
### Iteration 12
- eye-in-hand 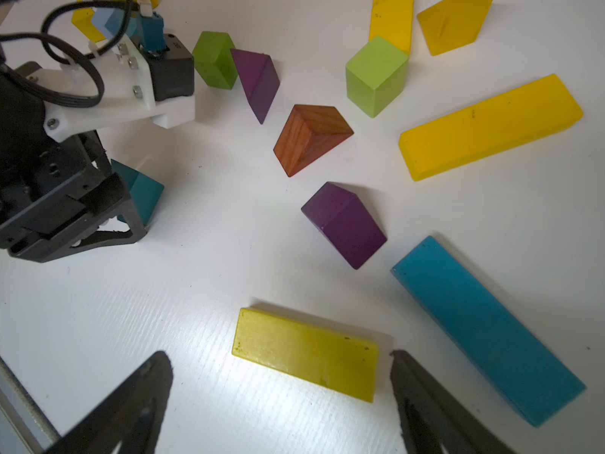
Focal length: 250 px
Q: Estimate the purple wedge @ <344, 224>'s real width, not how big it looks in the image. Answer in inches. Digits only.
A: 1.2

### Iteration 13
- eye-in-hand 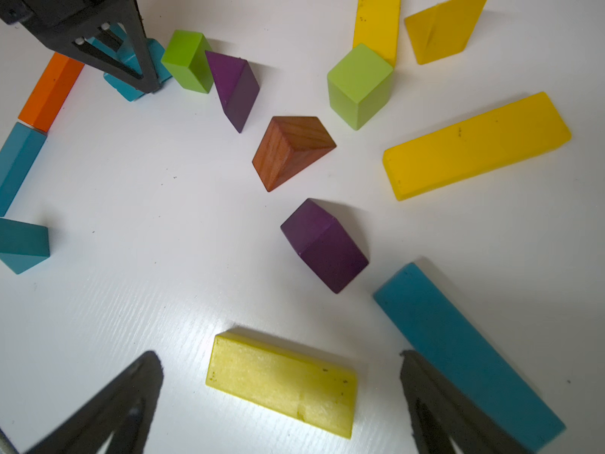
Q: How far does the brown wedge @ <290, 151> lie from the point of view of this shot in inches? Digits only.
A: 6.4
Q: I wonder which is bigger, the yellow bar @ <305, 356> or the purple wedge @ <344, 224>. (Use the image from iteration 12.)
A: yellow bar
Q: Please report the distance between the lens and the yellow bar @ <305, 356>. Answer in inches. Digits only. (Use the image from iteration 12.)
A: 6.1
